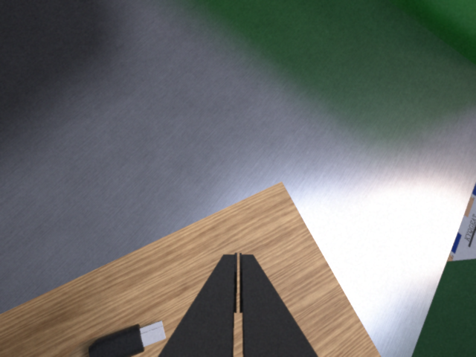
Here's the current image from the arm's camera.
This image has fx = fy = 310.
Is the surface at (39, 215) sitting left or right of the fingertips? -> Left, judging by the image.
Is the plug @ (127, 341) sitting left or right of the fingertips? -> Left, judging by the image.
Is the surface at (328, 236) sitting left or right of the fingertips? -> Right, judging by the image.
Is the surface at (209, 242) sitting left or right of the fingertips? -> Left, judging by the image.
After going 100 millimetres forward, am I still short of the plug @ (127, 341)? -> no
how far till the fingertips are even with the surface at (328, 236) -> 5.9 inches along the approach axis.
